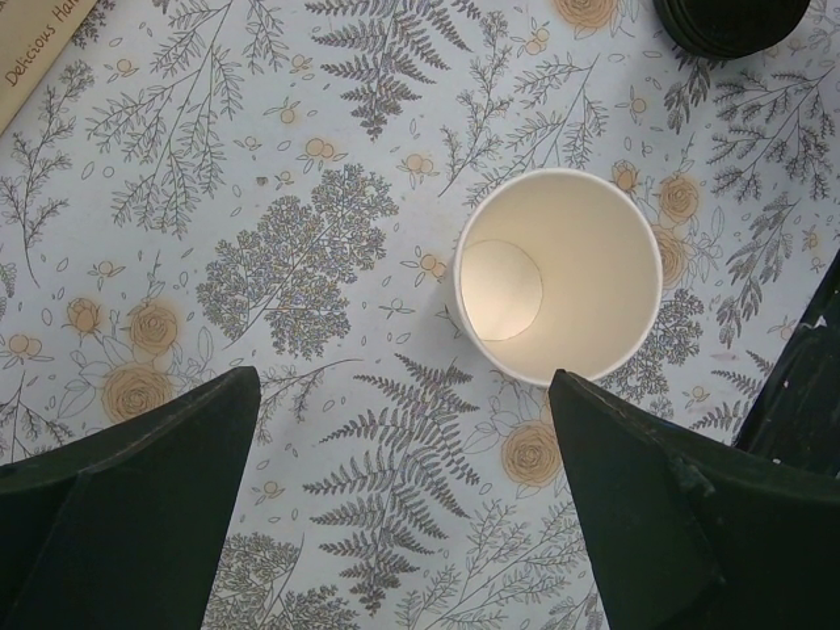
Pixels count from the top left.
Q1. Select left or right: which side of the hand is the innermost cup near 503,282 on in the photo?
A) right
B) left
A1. A

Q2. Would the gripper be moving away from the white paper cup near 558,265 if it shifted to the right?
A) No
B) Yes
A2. A

